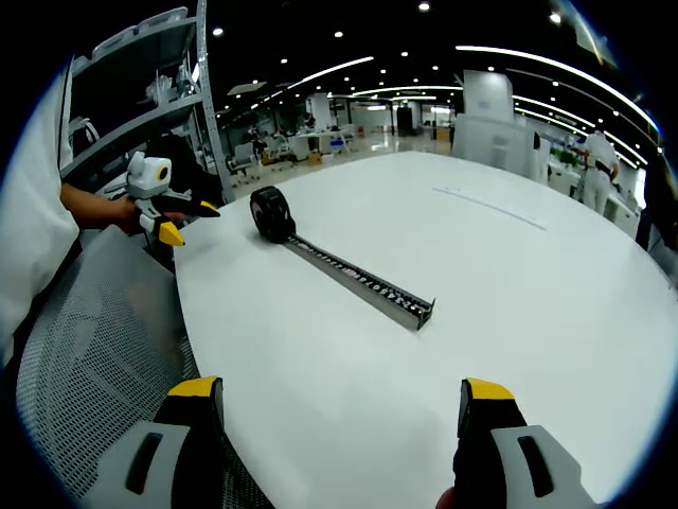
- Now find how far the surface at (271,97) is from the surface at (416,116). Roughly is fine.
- ~398 cm.
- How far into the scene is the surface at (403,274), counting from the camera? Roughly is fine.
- ~24 cm.
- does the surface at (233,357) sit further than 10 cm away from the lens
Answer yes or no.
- Yes.
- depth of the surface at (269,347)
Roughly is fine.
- ~18 cm.
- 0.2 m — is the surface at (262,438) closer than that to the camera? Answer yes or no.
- Yes.
